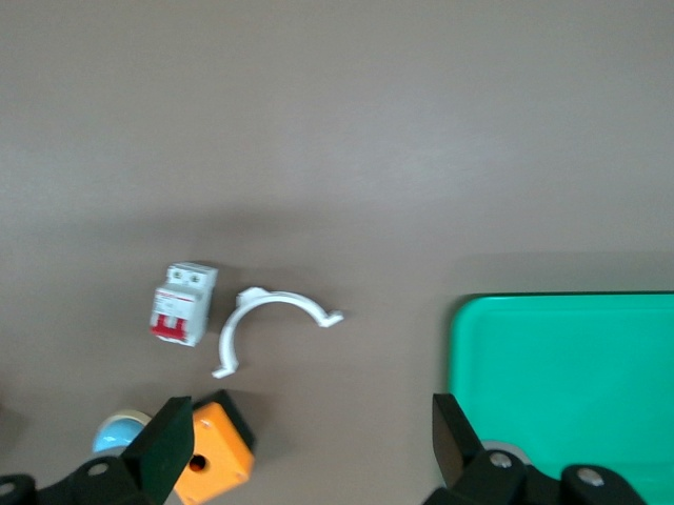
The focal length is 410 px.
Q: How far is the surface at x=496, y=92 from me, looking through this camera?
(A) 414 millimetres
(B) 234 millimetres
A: (A) 414 millimetres
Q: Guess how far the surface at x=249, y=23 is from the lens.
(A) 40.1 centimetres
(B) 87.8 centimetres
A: (A) 40.1 centimetres
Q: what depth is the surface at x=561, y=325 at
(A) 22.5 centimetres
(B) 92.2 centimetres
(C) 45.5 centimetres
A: (C) 45.5 centimetres
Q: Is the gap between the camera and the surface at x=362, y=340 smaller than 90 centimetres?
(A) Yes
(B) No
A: (A) Yes
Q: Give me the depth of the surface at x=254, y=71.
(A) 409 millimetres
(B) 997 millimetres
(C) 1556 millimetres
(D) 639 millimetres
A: (A) 409 millimetres
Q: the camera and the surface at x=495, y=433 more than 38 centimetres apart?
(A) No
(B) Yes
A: (B) Yes
